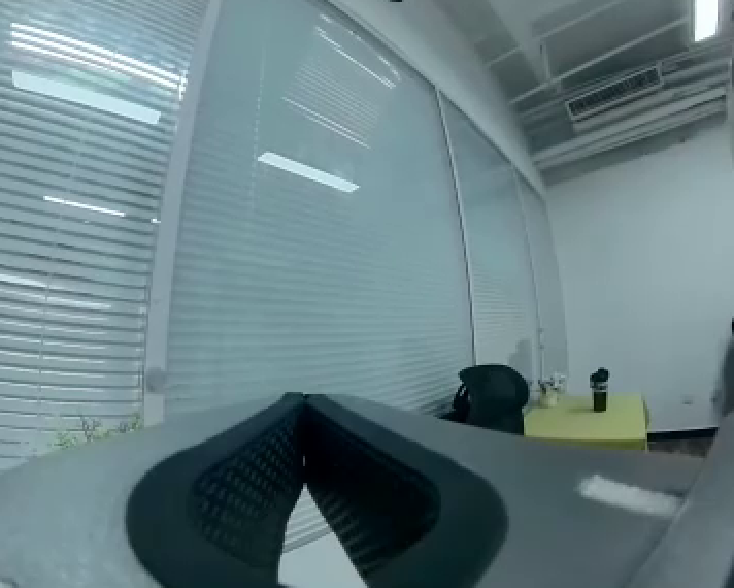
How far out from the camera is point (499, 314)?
145.8 cm

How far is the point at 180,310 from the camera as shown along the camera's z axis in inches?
17.85

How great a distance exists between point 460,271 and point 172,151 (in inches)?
41.35

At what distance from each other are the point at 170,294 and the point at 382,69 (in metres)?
1.142

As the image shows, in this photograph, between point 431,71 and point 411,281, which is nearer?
point 411,281

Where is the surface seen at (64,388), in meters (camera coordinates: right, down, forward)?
(-0.411, 0.154, 0.308)

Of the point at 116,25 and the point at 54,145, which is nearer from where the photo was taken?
the point at 54,145

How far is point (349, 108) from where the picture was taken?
2.787ft

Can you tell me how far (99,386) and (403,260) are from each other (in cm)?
79.9

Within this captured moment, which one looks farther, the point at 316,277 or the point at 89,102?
the point at 316,277

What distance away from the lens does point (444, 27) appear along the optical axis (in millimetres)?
1777

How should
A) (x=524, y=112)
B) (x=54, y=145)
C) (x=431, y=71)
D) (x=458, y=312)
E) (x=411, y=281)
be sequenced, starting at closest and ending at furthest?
(x=54, y=145)
(x=411, y=281)
(x=458, y=312)
(x=431, y=71)
(x=524, y=112)

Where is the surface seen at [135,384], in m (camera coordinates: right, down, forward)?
(-0.340, 0.151, 0.385)

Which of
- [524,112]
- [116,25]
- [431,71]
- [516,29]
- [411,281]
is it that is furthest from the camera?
[524,112]

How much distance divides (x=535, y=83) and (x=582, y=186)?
111.9 centimetres

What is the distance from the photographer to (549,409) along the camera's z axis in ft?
5.245

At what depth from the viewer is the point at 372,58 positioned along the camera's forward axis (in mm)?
1003

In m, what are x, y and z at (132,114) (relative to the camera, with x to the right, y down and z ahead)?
(-0.410, -0.319, 0.396)

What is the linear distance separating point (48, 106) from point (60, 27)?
197 mm

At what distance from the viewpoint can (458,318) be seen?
3.762 ft

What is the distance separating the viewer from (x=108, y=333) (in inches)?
14.31

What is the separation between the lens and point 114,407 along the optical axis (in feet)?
1.176

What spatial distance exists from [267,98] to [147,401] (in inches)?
27.24
